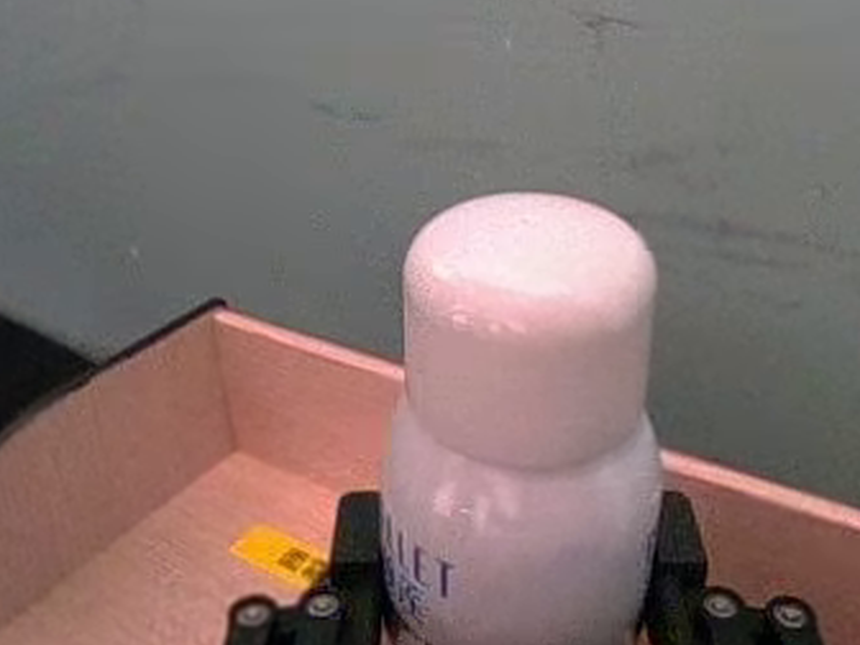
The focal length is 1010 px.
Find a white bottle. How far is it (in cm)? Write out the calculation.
Position in the image: (520, 477)
Endpoints: (384, 473), (658, 469)
Size in the image = sqrt((658 - 384)**2 + (473 - 469)**2) = 274 px
Physical size ~ 3.8 cm
Distance = focal length * physical size / size in the image = 1010 * 3.8 / 274 = 14.0 cm
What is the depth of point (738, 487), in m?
0.233
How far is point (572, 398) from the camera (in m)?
0.126
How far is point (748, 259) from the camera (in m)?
0.297
